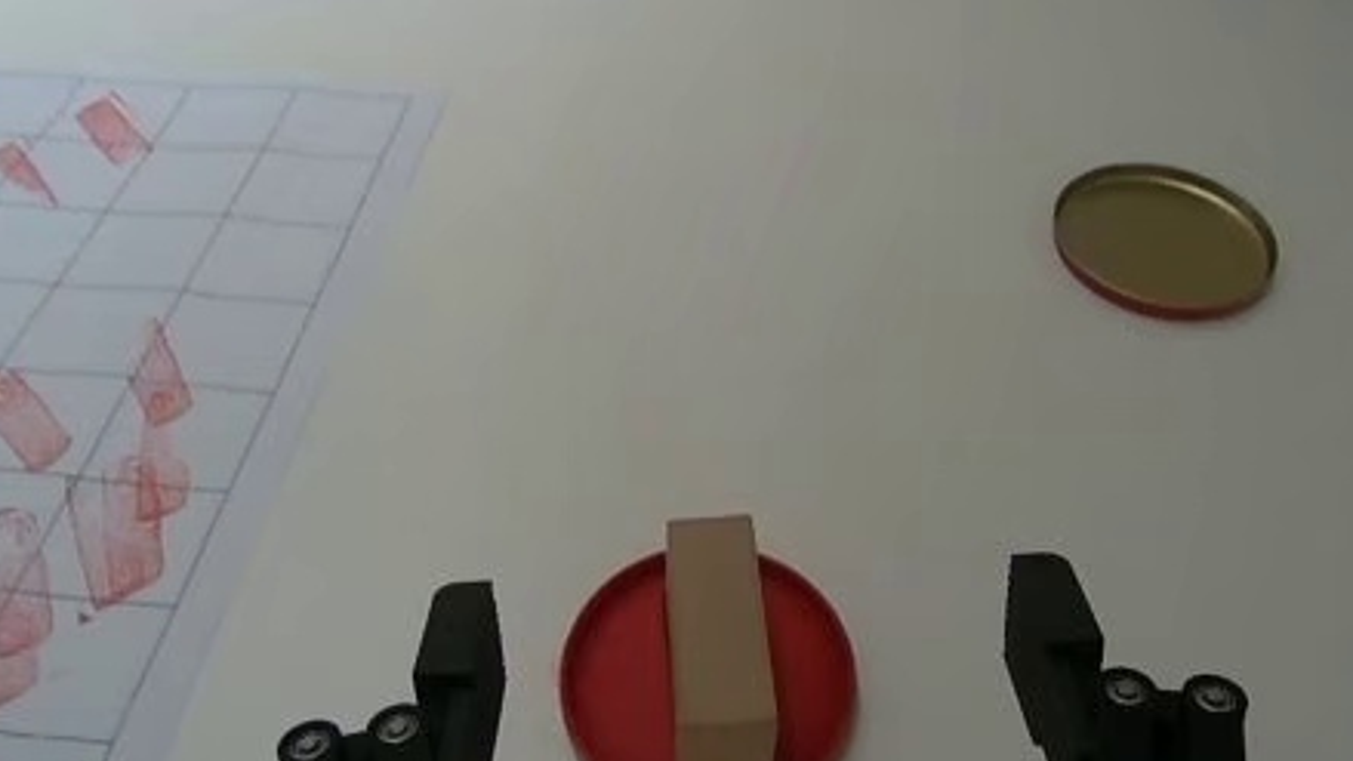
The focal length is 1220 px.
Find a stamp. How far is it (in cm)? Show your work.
Position in the image: (722, 648)
Edge pixels: (673, 656), (768, 651)
Apparent span = sqrt((768 - 673)^2 + (656 - 651)^2) = 95 px
Physical span ≈ 2.0 cm
Depth = focal length * physical span / apparent span = 1220 * 2.0 / 95 = 25.7 cm
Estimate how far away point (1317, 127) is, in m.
0.42
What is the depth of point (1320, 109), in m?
0.42
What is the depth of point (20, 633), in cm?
29.0
